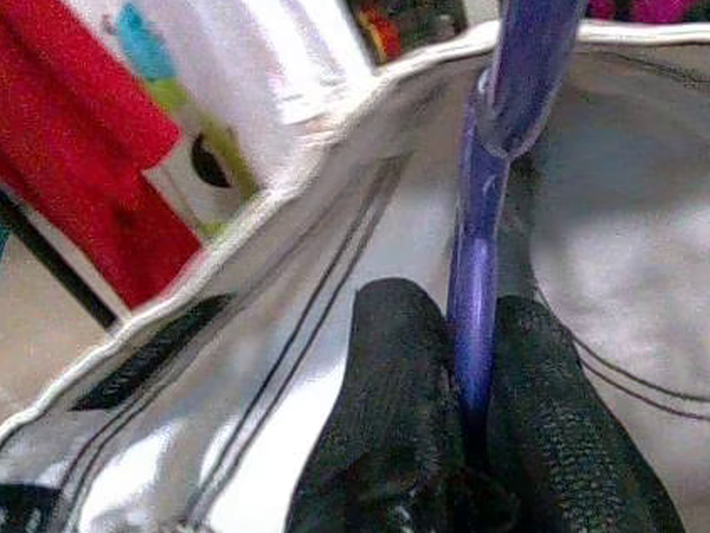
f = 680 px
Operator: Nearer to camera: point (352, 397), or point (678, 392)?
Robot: point (352, 397)
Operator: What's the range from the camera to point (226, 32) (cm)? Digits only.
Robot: 55.0
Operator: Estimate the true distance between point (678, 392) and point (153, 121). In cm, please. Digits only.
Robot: 44.3
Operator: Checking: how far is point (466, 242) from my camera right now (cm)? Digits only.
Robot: 8.0
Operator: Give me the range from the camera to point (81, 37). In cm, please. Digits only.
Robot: 46.5
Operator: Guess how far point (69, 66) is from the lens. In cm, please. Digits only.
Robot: 47.0
